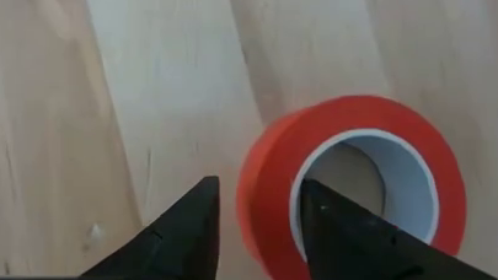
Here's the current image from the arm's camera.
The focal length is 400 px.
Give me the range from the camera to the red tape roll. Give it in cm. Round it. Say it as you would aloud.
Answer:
twelve centimetres
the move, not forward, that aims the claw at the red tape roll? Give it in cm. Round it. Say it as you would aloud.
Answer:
right three centimetres; up two centimetres
